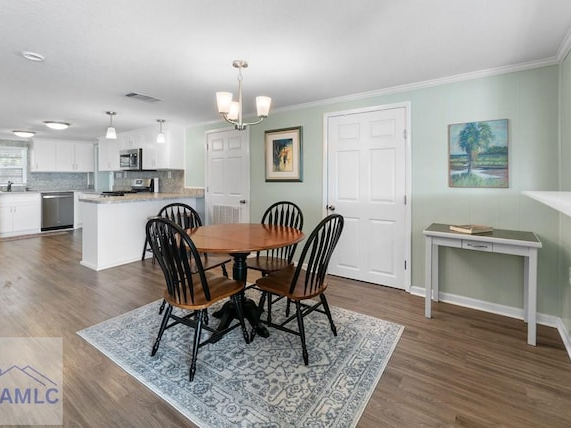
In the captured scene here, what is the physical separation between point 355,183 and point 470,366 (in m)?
2.15

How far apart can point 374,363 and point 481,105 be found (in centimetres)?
244

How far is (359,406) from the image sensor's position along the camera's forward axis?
165 cm

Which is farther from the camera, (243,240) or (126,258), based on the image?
(126,258)

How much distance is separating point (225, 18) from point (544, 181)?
279cm

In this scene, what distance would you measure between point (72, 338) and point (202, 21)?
2433 mm

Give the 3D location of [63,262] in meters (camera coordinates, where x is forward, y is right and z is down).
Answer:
(4.47, -3.18, 0.69)

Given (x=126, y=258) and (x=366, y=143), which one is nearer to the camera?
(x=366, y=143)

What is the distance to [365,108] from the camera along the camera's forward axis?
346cm

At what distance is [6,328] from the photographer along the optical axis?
8.17ft

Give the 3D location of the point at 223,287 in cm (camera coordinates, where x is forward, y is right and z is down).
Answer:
(216, -43, 51)

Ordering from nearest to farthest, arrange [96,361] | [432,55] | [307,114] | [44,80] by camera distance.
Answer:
[96,361] → [432,55] → [44,80] → [307,114]

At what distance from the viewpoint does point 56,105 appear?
4.02 meters

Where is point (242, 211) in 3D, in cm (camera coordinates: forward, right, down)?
(474, -66, -4)

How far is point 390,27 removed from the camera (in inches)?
79.3

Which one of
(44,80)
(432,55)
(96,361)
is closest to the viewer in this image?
(96,361)

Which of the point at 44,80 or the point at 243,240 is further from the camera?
the point at 44,80

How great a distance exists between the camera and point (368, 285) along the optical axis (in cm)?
352

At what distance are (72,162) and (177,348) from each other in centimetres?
712

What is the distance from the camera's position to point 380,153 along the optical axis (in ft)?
11.1

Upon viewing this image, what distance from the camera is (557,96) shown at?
2455mm

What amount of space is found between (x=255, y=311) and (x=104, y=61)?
94.8 inches

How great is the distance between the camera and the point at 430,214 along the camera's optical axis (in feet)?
10.2
